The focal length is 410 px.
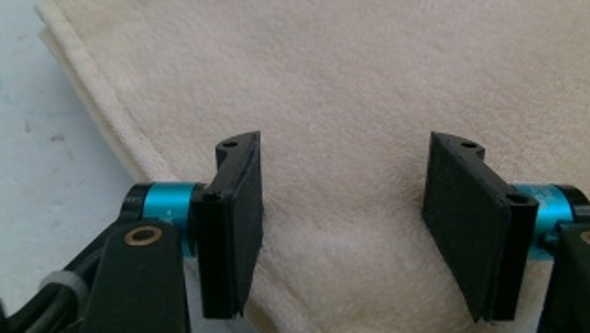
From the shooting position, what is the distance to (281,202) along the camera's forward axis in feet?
0.32

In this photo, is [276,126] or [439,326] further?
[276,126]

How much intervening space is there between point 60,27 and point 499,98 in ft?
0.48

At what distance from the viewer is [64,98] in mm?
161

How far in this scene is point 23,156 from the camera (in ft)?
0.49

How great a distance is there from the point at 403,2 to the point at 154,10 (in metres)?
0.09

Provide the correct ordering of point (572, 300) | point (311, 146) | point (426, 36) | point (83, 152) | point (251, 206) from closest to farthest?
point (572, 300) < point (251, 206) < point (311, 146) < point (426, 36) < point (83, 152)

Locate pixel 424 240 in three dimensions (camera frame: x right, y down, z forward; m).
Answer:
(0.030, 0.017, 0.094)

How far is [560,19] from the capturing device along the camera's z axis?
12.9 cm

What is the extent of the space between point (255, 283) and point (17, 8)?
0.19 metres

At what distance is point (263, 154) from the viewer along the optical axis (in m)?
0.10

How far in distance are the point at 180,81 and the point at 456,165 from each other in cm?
8.0

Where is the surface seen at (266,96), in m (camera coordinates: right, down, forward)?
(-0.008, -0.020, 0.115)

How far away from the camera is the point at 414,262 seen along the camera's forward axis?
0.299 ft

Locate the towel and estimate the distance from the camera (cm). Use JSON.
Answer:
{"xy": [377, 42], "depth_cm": 12.6}

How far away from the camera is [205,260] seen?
7.3 centimetres

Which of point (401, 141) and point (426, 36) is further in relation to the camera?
point (426, 36)

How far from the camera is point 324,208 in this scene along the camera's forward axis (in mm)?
97
